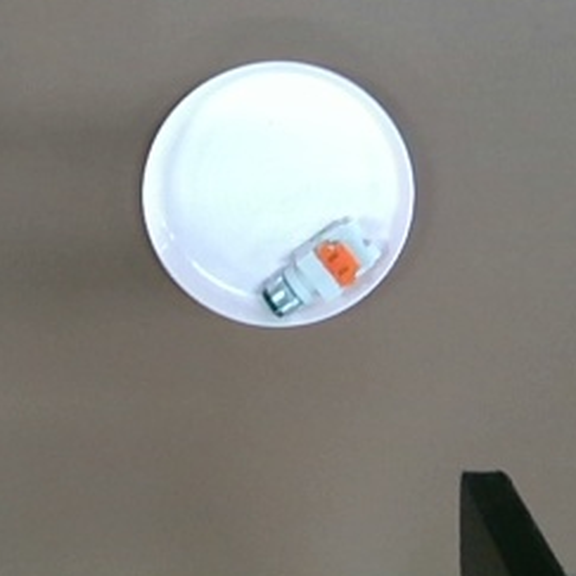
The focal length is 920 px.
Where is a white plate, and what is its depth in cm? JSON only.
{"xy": [276, 152], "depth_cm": 63.1}
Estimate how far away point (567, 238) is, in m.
0.644
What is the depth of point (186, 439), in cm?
67.7
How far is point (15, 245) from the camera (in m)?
0.654
